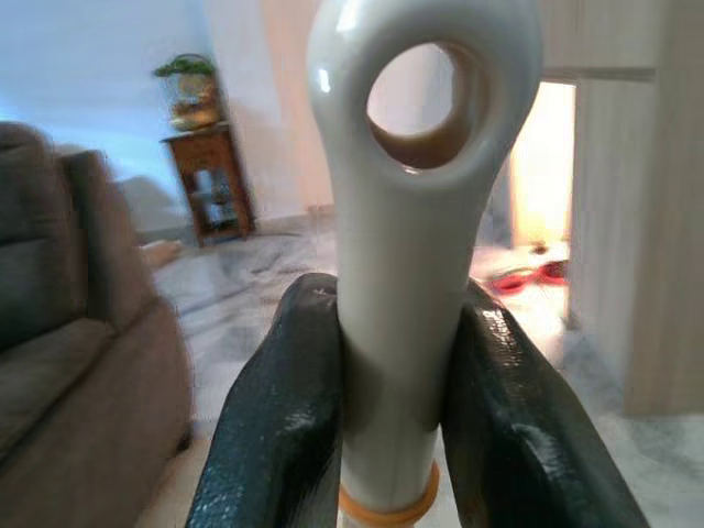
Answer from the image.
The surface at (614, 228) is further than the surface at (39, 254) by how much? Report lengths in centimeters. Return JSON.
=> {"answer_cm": 19.7}
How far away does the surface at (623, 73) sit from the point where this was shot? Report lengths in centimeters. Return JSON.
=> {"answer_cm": 89.4}
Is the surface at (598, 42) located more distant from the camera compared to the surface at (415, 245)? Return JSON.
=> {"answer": true}
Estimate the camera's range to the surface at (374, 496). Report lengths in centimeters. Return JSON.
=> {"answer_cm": 9.0}
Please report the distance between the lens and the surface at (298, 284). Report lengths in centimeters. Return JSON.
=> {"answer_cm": 9.6}
